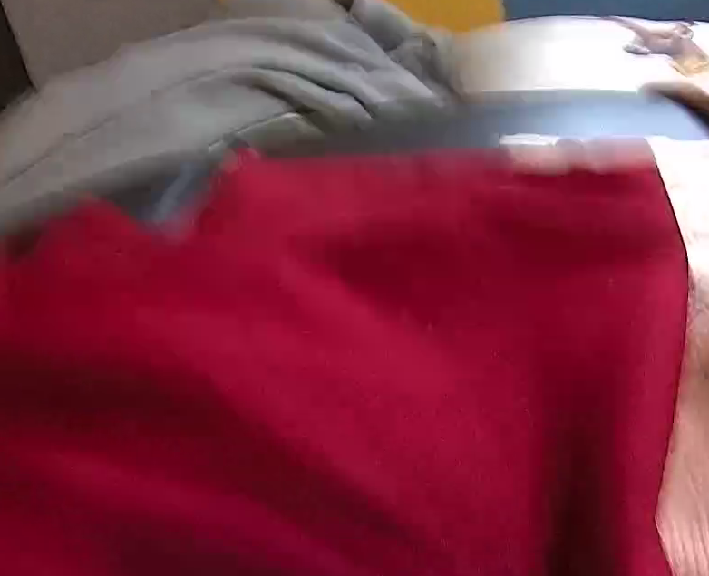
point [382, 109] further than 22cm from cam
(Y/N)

Y

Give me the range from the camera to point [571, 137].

The depth is 27.6cm.

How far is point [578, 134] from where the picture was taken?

Depth: 27.7cm.

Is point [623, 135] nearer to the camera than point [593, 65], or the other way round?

It looks like point [623, 135] is nearer.

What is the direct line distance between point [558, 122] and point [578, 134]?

It comes to 1.8cm.

